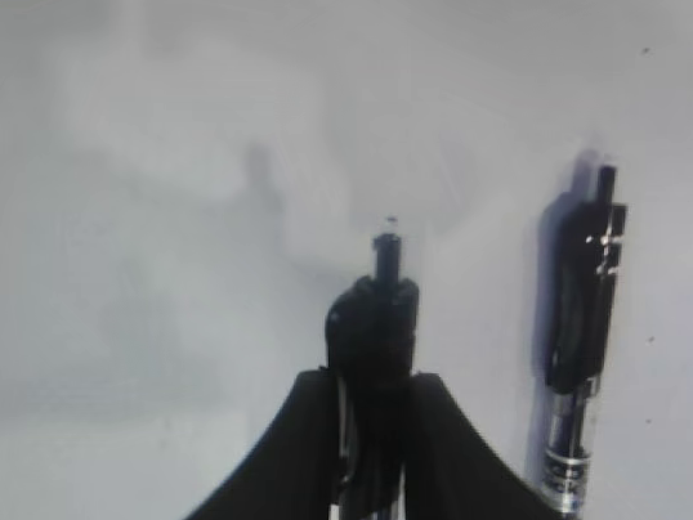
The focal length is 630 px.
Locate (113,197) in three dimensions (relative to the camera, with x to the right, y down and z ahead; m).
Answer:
(-0.060, -0.016, 0.165)

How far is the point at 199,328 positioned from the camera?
0.564 feet

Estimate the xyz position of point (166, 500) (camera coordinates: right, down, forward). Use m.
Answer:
(-0.051, 0.068, 0.183)

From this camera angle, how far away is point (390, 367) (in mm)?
108

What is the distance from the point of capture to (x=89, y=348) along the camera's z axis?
0.571 feet

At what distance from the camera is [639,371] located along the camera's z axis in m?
0.171

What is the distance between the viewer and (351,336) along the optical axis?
0.354ft

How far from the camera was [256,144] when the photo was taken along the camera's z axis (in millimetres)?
161

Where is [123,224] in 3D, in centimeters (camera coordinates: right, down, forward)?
(-5.8, -0.9, 16.7)

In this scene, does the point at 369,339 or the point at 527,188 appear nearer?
the point at 369,339

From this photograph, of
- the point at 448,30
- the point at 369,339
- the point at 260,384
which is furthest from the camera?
the point at 260,384

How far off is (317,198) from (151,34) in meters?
0.057

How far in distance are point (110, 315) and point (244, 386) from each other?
0.133ft

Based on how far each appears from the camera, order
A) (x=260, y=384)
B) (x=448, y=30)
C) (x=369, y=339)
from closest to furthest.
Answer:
(x=369, y=339) < (x=448, y=30) < (x=260, y=384)

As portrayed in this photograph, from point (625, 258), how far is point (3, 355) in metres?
0.168

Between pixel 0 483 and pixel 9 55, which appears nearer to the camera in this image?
pixel 9 55

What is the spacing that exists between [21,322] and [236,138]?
0.077m

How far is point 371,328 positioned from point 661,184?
0.098m

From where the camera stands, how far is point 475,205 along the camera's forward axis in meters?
0.163

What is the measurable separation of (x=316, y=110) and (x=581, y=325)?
0.086 m

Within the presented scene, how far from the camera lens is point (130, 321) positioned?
172mm

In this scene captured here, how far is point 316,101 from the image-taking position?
15.9 centimetres
